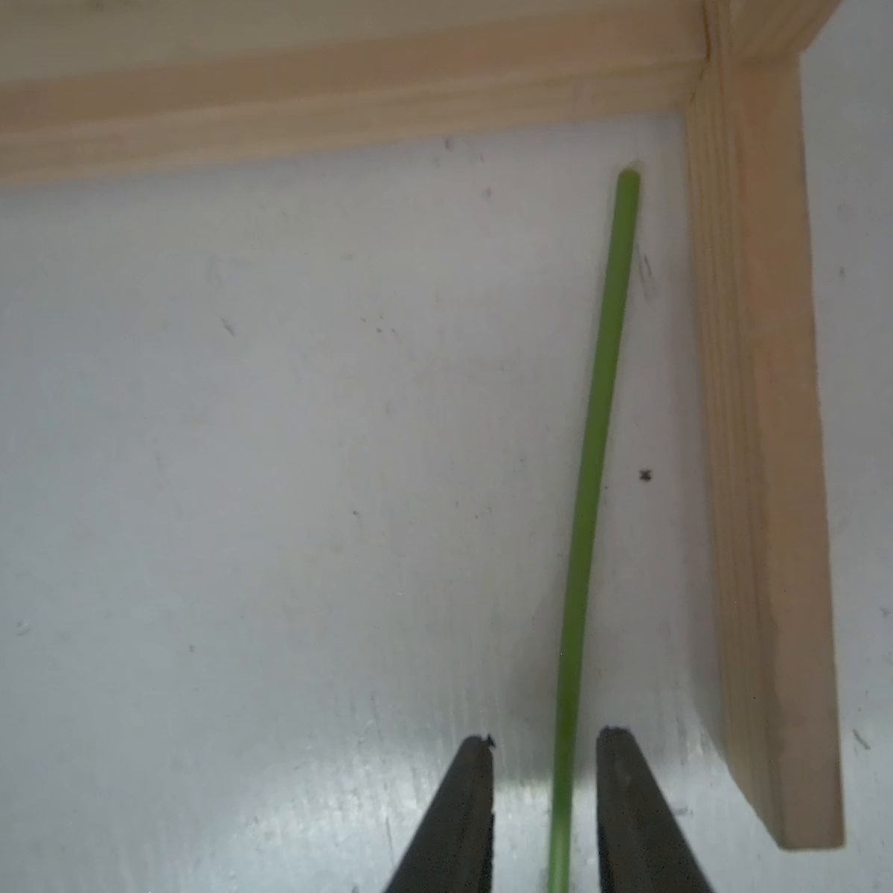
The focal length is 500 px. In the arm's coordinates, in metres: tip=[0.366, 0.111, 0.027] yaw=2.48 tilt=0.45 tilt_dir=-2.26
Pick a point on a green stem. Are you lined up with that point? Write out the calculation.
Green stem: at (628, 184)
Spot straight below the gripper: (515, 709)
Offset right in the image ≈ 0.023 m
Offset up in the image ≈ 0.107 m
Image right, in the arm's axes = (cos(yaw), sin(yaw)) = (cos(2.48), sin(2.48)) = (-0.789, 0.614)
Image up, in the arm's axes = (-sin(yaw), cos(yaw)) = (-0.614, -0.789)
Move = offset right × image right + offset up × image up = 0.023 × (-0.789, 0.614) + 0.107 × (-0.614, -0.789) = (-0.084, -0.070) m
New position = tip + move = (0.366, 0.111) + (-0.084, -0.070) = (0.282, 0.041) m
Distance to move = √((-0.084)² + (-0.070)²) = 0.109 m
Lined up (within 0.02 m)? 0.109 ≥ 0.02, so no
